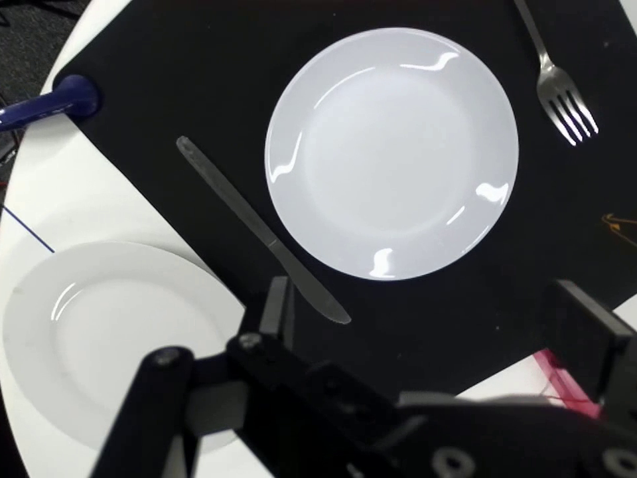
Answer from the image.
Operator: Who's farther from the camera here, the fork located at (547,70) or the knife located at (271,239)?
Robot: The knife.
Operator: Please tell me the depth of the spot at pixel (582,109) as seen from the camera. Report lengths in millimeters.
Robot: 339 millimeters.
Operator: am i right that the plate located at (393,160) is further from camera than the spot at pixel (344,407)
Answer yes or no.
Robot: Yes.
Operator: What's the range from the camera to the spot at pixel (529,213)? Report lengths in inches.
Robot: 14.6 inches.
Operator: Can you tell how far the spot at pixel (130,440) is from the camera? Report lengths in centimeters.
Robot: 8.2 centimeters.
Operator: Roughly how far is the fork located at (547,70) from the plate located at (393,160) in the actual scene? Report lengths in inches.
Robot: 5.0 inches.
